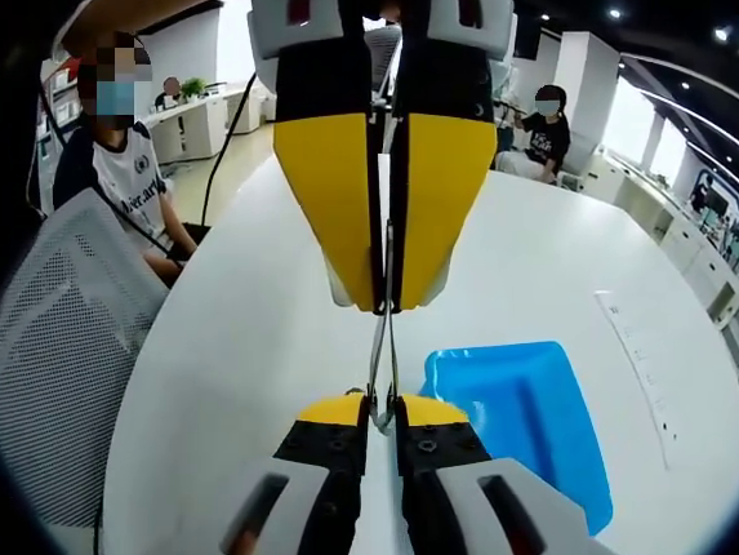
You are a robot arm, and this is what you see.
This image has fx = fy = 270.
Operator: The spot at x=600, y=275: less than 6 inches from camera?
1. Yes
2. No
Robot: 2
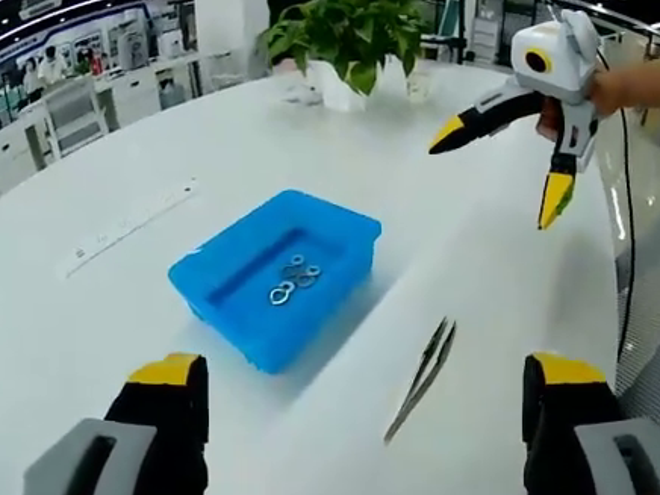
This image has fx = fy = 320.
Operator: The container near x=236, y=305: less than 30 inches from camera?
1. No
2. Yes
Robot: 2
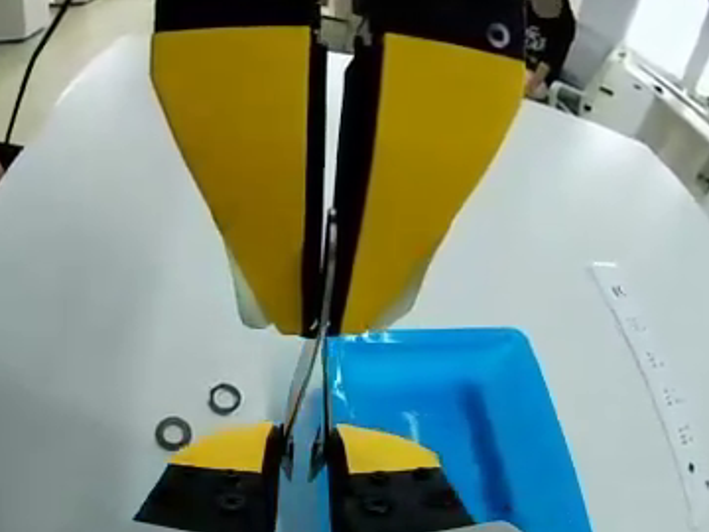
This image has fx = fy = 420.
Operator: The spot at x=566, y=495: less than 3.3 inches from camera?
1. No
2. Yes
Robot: 1
